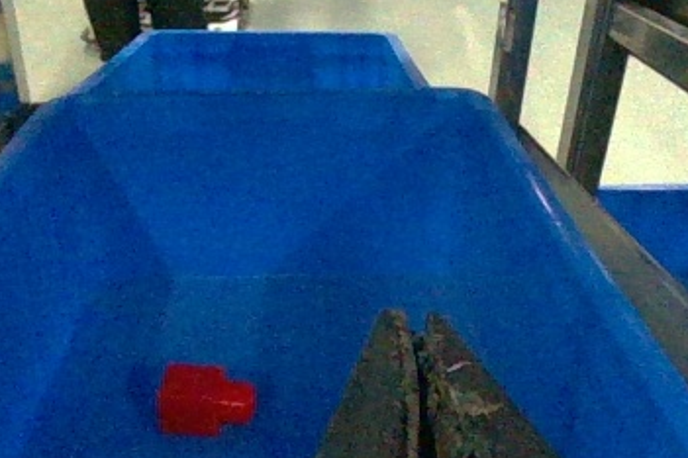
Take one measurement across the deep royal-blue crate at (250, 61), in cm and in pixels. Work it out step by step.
Actual size ≈ 32.7 cm
Edges: (110, 61), (410, 61)
Size in the image = 410 − 110 = 300 px
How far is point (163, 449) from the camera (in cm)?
48.1
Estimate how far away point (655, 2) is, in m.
0.915
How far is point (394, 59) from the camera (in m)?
0.922
